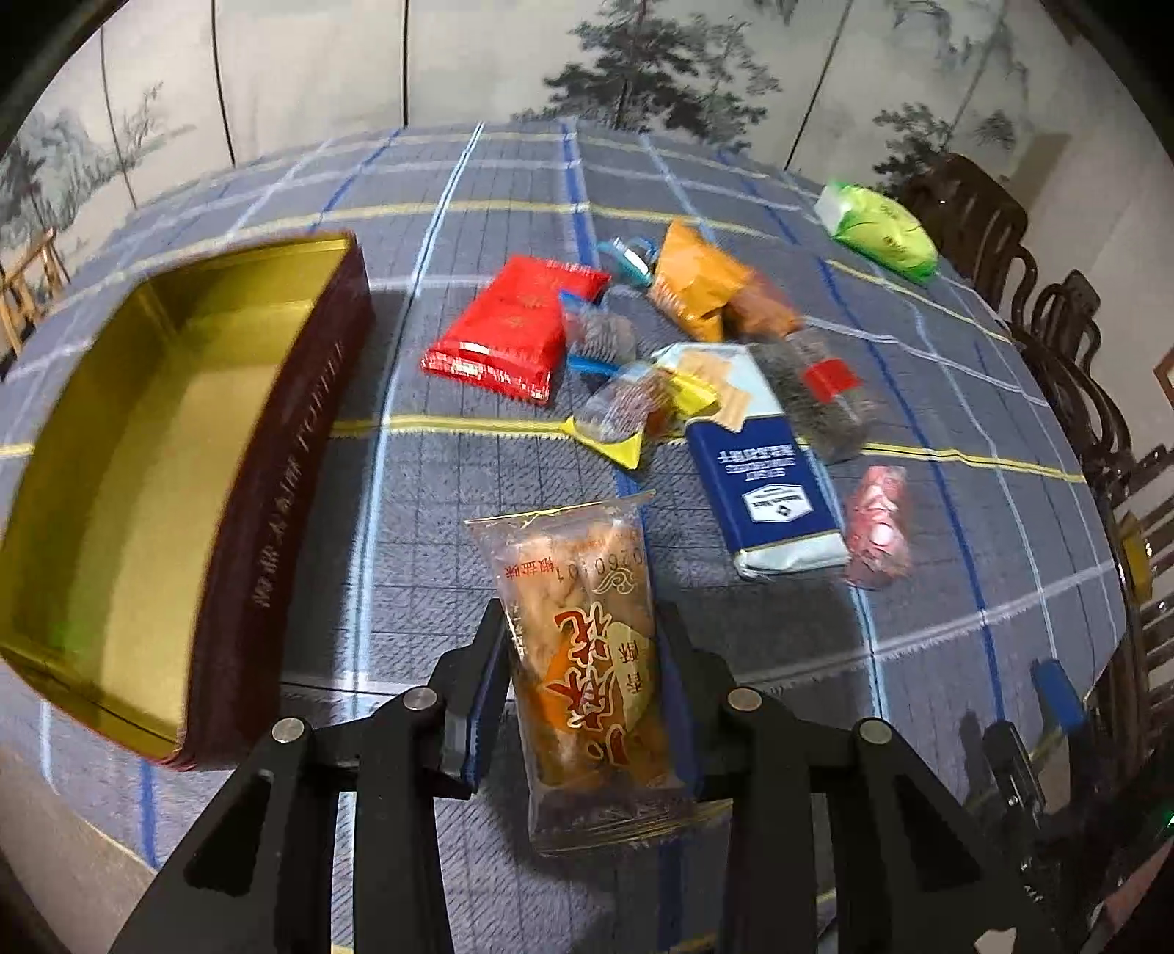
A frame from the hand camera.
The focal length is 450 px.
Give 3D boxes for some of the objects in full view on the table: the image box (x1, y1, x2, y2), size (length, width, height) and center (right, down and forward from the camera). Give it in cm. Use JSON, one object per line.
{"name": "pink wrapped candy", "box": [846, 466, 911, 589], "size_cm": [4.9, 2.5, 3.1], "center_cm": [12.7, 2.1, 17.3]}
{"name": "yellow clear snack packet", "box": [559, 362, 718, 470], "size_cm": [5.7, 3.4, 2.5], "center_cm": [2.3, -2.6, 18.8]}

